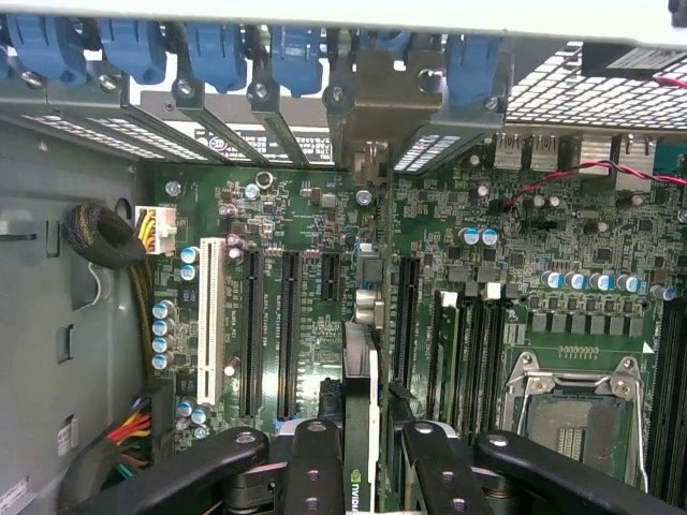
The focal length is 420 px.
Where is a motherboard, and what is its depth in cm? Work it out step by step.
Location: (513, 315)
Edges: (154, 284), (674, 325)
Apparent size = √((674 - 154)² + (325 - 284)²) = 522 px
True size ≈ 27.8 cm
Distance from the camera = focal length · true size / apparent size = 420 · 27.8 / 522 = 22.4 cm
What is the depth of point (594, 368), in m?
0.23
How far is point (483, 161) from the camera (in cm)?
21.3
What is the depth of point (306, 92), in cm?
10.7
